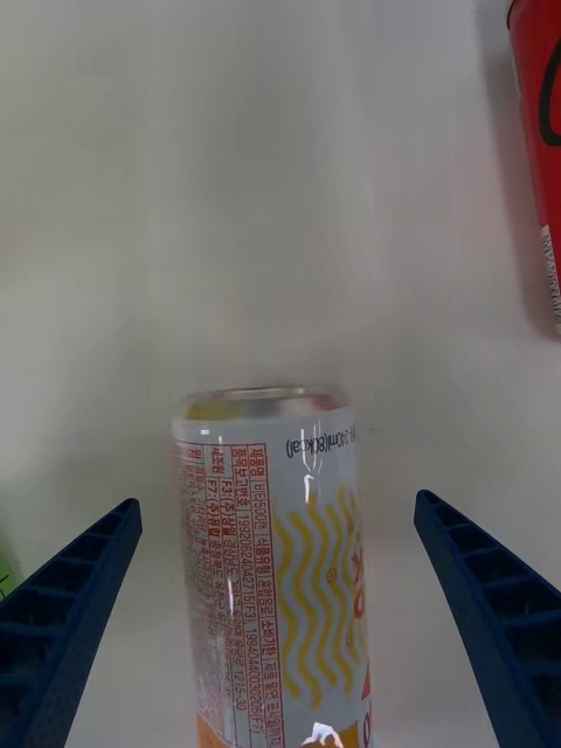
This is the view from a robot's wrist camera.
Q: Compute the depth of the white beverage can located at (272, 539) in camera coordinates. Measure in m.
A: 0.110
